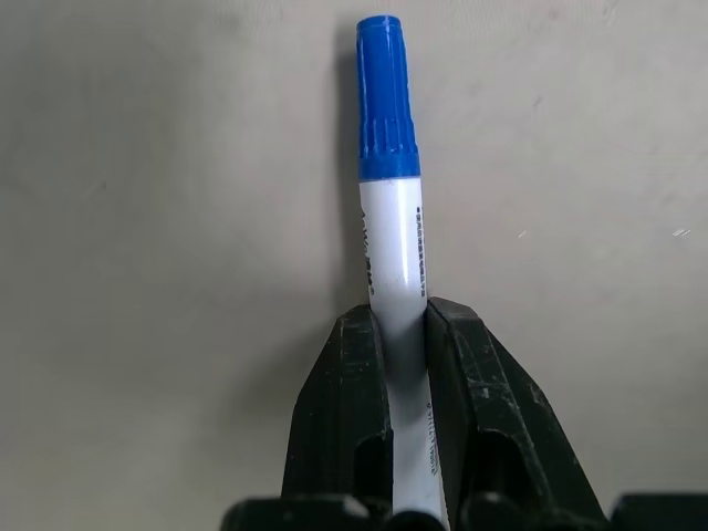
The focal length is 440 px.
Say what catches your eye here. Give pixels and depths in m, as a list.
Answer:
- blue cap [387,127]: 0.092 m

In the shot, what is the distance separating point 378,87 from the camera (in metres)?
0.092

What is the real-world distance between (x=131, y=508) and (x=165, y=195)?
95 millimetres

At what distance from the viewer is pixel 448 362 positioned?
0.248 feet

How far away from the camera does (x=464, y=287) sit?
115 mm

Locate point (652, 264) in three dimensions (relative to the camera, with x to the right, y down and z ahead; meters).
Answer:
(0.080, -0.001, 0.116)

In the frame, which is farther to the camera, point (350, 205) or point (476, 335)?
point (350, 205)

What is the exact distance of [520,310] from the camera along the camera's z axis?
11.7 cm

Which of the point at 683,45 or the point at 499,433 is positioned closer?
the point at 499,433

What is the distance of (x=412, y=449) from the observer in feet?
0.328

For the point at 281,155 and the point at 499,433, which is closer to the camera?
the point at 499,433

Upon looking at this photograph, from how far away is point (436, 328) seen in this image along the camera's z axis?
3.46 inches

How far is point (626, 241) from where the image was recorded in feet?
0.375

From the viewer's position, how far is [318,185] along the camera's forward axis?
10.8cm

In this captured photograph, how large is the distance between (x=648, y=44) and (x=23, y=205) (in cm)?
15.8

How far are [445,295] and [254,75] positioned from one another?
0.072 m

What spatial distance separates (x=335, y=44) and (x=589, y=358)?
10.7 cm

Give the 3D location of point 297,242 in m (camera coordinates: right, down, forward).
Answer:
(-0.014, -0.006, 0.110)
